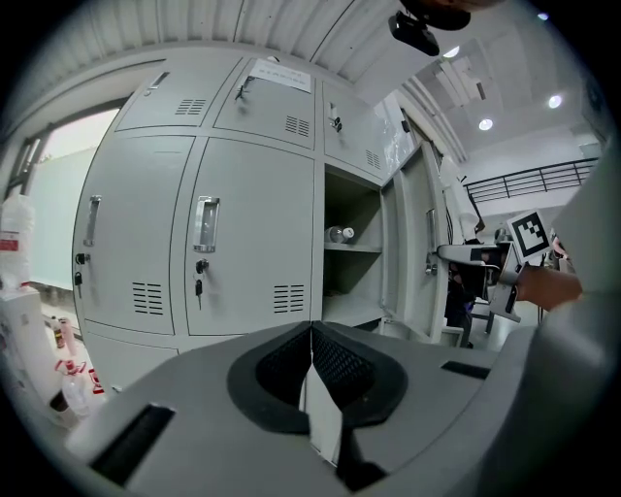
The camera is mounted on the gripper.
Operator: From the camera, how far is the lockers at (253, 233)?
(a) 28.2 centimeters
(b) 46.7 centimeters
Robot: (a) 28.2 centimeters
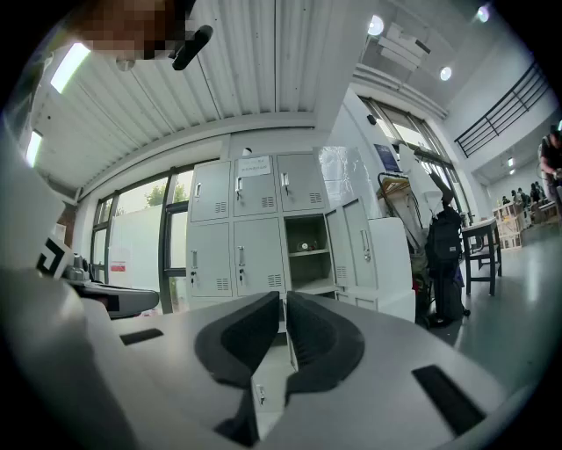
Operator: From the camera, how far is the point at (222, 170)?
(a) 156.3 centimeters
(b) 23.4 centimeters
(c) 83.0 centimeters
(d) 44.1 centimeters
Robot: (c) 83.0 centimeters
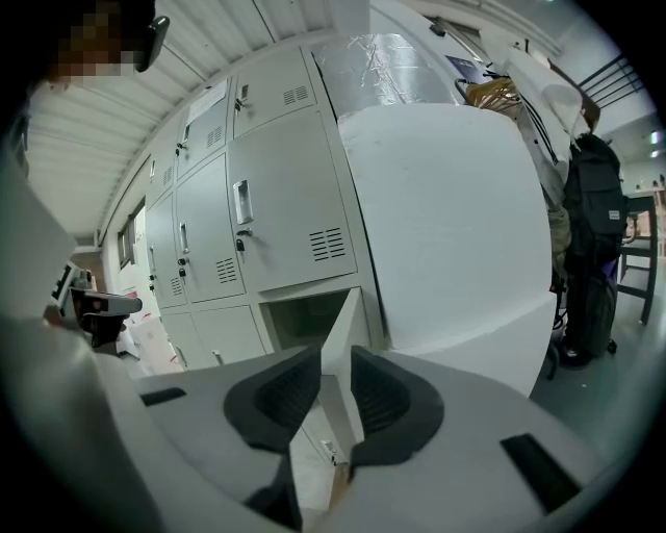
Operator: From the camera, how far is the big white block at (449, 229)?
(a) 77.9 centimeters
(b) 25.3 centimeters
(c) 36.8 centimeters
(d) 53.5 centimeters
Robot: (b) 25.3 centimeters
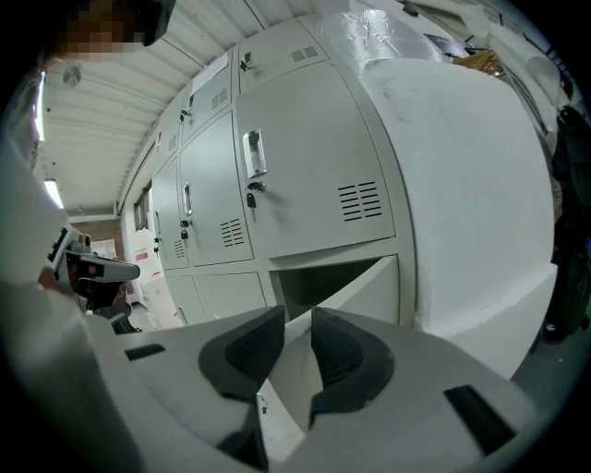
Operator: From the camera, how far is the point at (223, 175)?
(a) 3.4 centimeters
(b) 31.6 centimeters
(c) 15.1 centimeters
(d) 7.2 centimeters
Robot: (b) 31.6 centimeters
